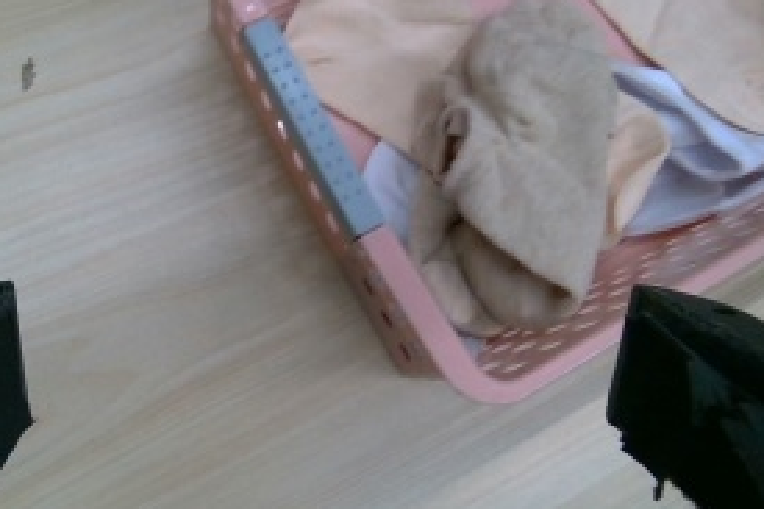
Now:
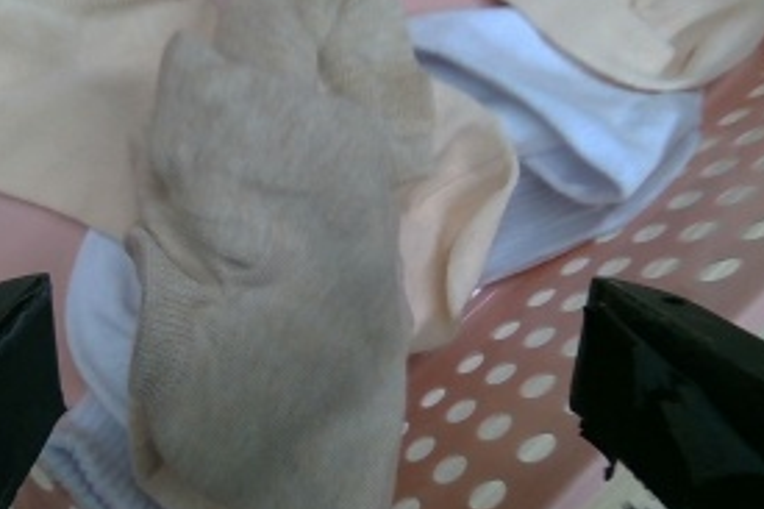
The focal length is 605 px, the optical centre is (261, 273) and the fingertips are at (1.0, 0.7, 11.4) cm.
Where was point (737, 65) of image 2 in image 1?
out of view
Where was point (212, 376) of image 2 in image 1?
[499, 177]
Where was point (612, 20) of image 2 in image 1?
[734, 90]
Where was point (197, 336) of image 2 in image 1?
[492, 157]
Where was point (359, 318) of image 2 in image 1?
[583, 169]
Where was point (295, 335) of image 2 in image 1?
[545, 171]
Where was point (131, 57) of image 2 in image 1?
[422, 48]
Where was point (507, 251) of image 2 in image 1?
[649, 216]
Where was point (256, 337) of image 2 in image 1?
[525, 167]
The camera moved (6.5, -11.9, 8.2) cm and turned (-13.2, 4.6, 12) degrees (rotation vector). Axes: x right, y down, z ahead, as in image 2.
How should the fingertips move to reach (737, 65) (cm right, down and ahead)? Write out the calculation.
Same point in image 1: out of view, so can't triangulate
Depth ~ 20.2 cm
Right of the camera ~ 16.1 cm
Down from the camera ~ -7.0 cm
From the fingertips = (right, down, depth) - fingertips = (16.1, -7.0, 20.2) - (1.0, 0.7, 11.4) = (15.1, -7.7, 8.8) cm
Would the fingertips close on that exact spot? no
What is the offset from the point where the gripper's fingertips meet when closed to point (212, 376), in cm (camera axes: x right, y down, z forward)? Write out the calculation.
Same point in image 1: (499, 177)
Lens distortion: small
With the camera's turn undone = (499, 177) rotated by (13.2, -4.6, -12) degrees = (419, -14)
Disparity in y = -14 - 376 = -390 px
Pixels from centre = -14 - 273 = -287 px
Depth = (focal length * move down - pixels from centre * move ahead) / disparity = (605 * (-11.9) - (-287) * 8.2) / (-390) = (-7199.5 - (-2353.4)) / (-390) = -4846.1 / (-390) = 12.4 cm
Right of the camera = (x - centre x) * depth / focal length = (212 - 261) * 12.4 / 605 = -1.0 cm
Down from the camera = (y - centre y) * depth / focal length = (376 - 273) * 12.4 / 605 = 2.1 cm
From the fingertips = (right, down, depth) - fingertips = (-1.0, 2.1, 12.4) - (1.0, 0.7, 11.4) = (-2.0, 1.4, 1.0) cm
Would the fingertips close on that exact spot? maybe
